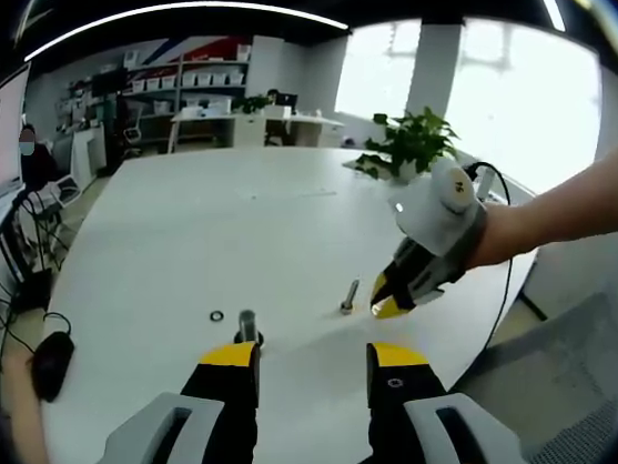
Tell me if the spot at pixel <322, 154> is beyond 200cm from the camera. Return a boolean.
False

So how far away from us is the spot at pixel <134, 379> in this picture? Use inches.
7.1in

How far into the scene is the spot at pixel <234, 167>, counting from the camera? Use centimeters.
80.0cm

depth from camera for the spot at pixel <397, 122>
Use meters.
0.921m

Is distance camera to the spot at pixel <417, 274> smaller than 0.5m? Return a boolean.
True

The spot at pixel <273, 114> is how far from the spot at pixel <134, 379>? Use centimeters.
321.4cm

